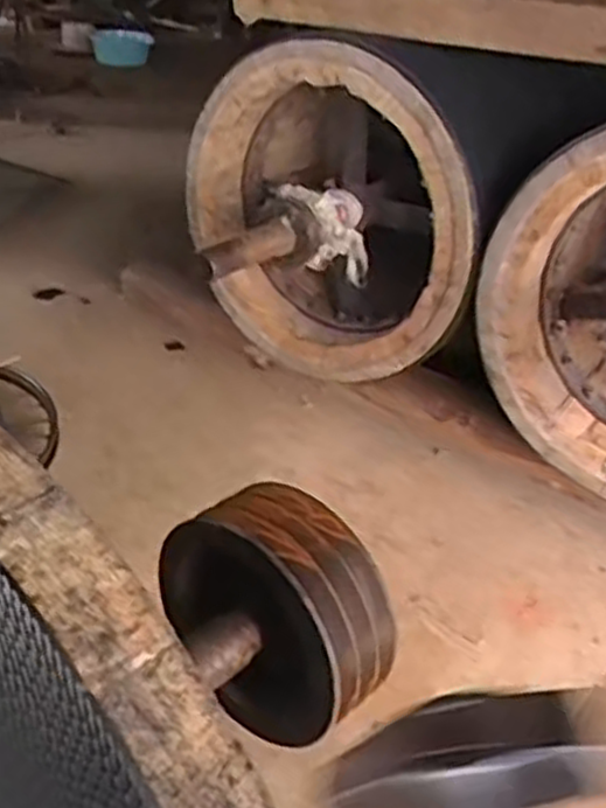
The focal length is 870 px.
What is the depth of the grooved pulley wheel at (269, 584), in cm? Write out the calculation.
Edge pixels: (215, 503), (346, 716)
Physical size ~ 22.1 cm
Size in the image = sqrt((346 - 215)**2 + (716 - 503)**2) = 250 px
Depth = focal length * physical size / size in the image = 870 * 22.1 / 250 = 76.9 cm
